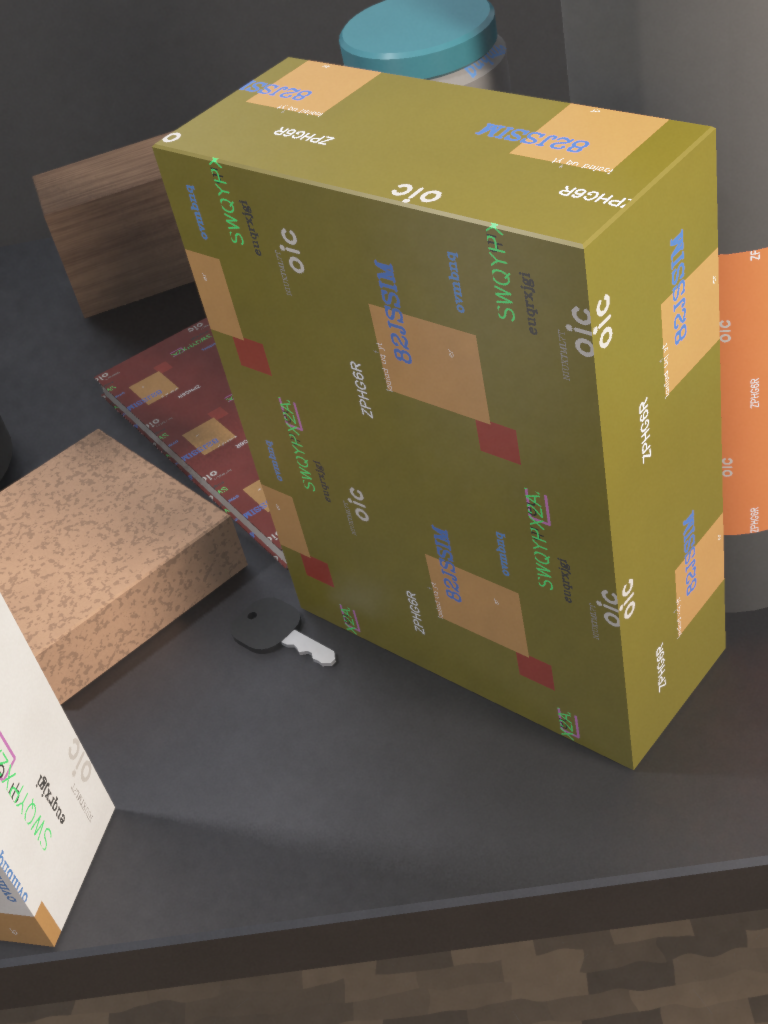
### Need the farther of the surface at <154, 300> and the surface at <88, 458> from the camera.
the surface at <154, 300>

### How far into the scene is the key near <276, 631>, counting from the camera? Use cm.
52.4 cm

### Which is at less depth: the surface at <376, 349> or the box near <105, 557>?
the surface at <376, 349>

